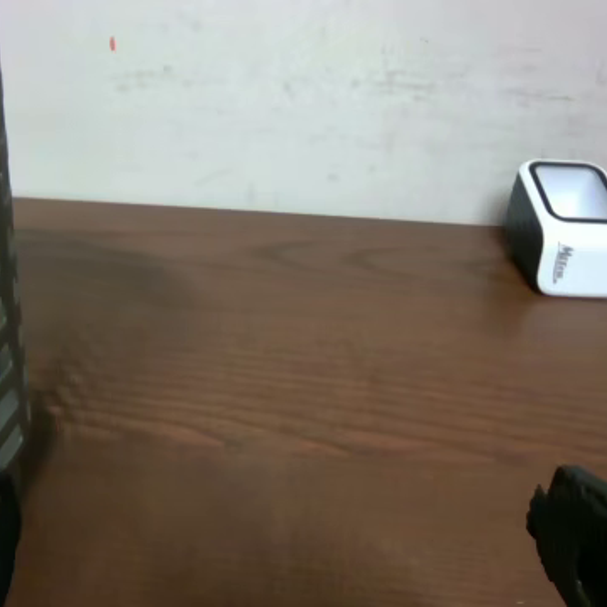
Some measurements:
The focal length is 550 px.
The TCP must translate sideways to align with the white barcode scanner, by 0.24 meters to the right.
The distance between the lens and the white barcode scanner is 0.45 meters.
